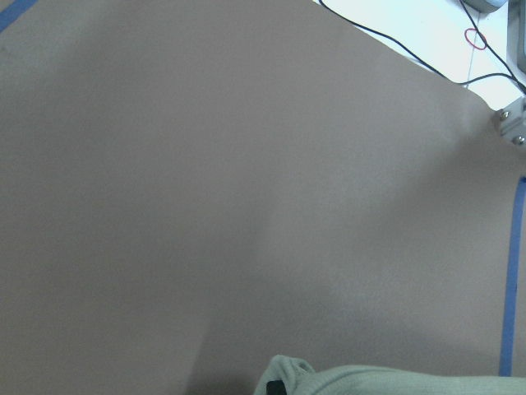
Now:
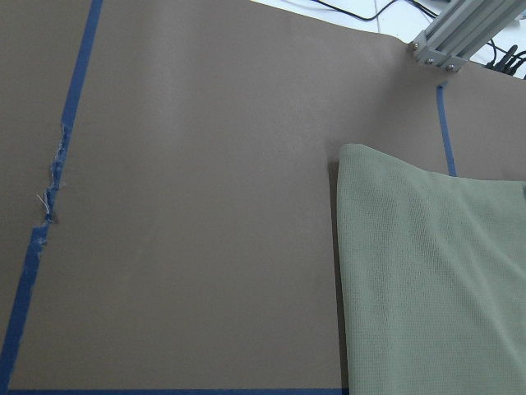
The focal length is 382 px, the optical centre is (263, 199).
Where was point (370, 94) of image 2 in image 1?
[419, 154]
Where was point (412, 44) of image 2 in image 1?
[501, 113]
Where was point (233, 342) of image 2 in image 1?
out of view
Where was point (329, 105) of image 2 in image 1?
[353, 149]
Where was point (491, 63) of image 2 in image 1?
out of view
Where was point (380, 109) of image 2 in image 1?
[427, 180]
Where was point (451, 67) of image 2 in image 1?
out of view
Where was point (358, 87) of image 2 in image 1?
[405, 141]
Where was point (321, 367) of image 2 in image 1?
out of view
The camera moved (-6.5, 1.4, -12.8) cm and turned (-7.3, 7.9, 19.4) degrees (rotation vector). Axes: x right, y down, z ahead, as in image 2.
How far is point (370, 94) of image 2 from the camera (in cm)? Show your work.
Same point in image 1: (419, 154)
Lens distortion: small
Without the rotation = (419, 154) rotated by (7.3, -7.9, -19.4) degrees = (334, 67)
Disparity in x = 334 - 370 = -36 px
Pixels from centre = 334 - 263 = 71 px
Depth = (focal length * move right - pixels from centre * move ahead) / disparity = (382 * (-6.5) - 71 * (-12.8)) / (-36) = (-2483 - (-908.8)) / (-36) = -1574.2 / (-36) = 43.7 cm
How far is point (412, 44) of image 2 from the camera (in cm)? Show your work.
Same point in image 1: (501, 113)
Lens distortion: small
Without the rotation = (501, 113) rotated by (7.3, -7.9, -19.4) degrees = (395, 3)
Disparity in y = 3 - 44 = -41 px
Pixels from centre = 3 - 199 = -196 px
Depth = (focal length * move down - pixels from centre * move ahead) / disparity = (382 * 1.4 - (-196) * (-12.8)) / (-41) = (534.8 - 2508.8) / (-41) = -1974 / (-41) = 48.1 cm
